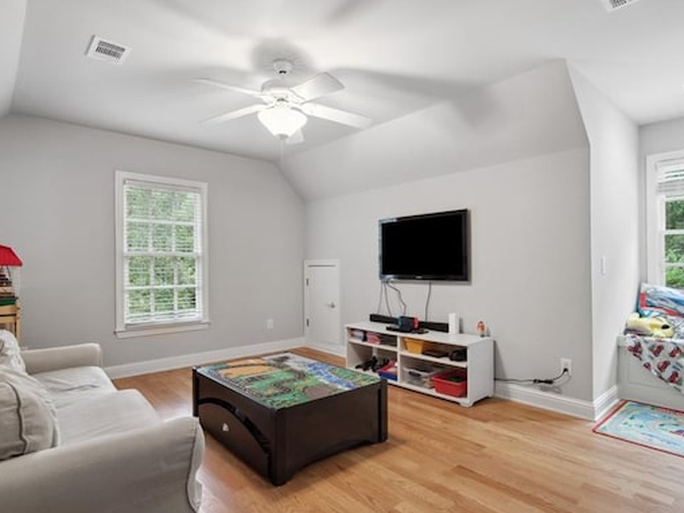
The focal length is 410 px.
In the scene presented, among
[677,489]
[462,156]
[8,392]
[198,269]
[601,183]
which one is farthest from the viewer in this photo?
[198,269]

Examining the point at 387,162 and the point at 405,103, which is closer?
the point at 405,103

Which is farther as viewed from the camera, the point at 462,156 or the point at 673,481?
the point at 462,156

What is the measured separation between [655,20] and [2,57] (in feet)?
12.4

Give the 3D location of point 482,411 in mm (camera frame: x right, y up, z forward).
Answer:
(1132, -1242, 3191)

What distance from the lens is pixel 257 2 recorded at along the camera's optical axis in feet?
7.06

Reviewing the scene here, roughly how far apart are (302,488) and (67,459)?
125cm

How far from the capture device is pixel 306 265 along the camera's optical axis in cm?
580

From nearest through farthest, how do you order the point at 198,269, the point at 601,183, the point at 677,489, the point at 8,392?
the point at 8,392, the point at 677,489, the point at 601,183, the point at 198,269

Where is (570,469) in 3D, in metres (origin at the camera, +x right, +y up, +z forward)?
(1.32, -1.22, 2.26)

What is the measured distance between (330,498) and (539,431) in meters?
1.63

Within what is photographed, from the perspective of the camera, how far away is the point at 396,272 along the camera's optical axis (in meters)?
4.45

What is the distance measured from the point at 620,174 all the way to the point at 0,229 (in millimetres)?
5512

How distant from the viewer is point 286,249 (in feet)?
18.5

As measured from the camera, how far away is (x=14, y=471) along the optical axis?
118 centimetres

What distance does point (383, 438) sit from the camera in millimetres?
2675

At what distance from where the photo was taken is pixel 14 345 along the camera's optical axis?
2303mm

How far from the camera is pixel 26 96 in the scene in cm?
341

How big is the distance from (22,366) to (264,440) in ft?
4.21

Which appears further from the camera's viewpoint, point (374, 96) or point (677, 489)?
point (374, 96)

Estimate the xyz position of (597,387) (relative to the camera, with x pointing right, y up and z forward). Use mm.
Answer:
(1956, -1000, 3013)

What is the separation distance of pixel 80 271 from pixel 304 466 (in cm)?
314

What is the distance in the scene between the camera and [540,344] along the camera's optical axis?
10.8 feet
